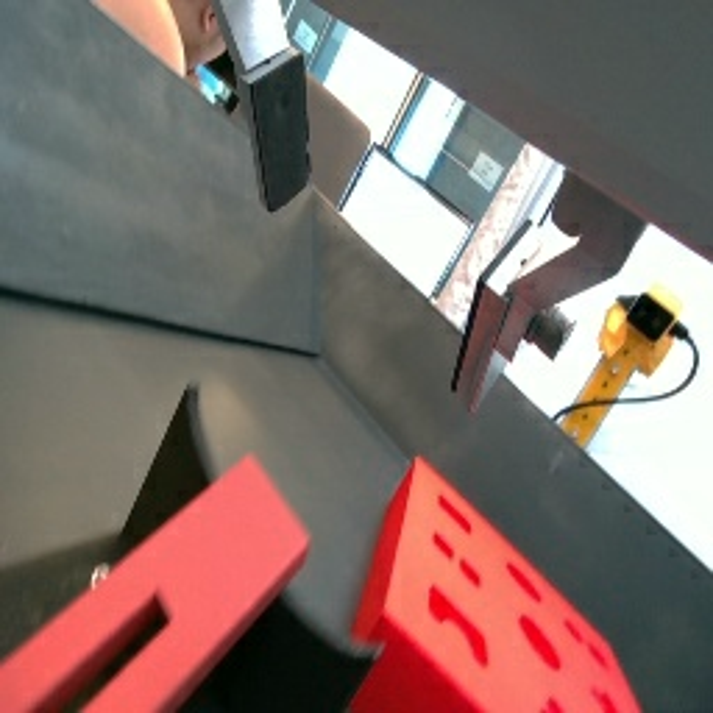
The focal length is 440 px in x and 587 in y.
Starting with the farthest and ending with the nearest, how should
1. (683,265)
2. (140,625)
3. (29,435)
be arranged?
(683,265) → (29,435) → (140,625)

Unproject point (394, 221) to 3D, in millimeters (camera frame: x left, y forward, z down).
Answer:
(-244, 2333, -544)

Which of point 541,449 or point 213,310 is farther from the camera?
point 541,449

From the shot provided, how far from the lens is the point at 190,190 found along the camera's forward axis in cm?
44.8

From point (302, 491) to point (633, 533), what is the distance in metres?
0.392

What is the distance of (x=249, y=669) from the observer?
175 mm

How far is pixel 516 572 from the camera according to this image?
398 mm

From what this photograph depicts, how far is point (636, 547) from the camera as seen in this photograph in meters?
0.487

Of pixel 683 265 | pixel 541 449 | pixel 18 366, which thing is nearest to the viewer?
pixel 18 366

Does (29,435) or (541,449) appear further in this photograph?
(541,449)

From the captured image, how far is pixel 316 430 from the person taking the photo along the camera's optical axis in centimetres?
46.3

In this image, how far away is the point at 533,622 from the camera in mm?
337

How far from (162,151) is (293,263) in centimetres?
22.5

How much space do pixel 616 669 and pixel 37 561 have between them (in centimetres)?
44.6

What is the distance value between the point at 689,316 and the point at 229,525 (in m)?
1.231

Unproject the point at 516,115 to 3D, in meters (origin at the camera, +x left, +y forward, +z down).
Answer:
(-0.025, 0.065, -0.027)

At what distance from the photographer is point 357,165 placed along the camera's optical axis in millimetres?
1515

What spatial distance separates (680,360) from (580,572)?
87.6cm

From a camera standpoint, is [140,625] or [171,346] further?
[171,346]

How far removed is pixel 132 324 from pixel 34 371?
0.114 metres

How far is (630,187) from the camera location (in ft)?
0.189

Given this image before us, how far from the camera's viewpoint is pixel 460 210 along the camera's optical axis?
2.248 meters

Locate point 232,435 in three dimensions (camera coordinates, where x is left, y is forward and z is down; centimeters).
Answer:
(9.4, 35.2, 4.8)
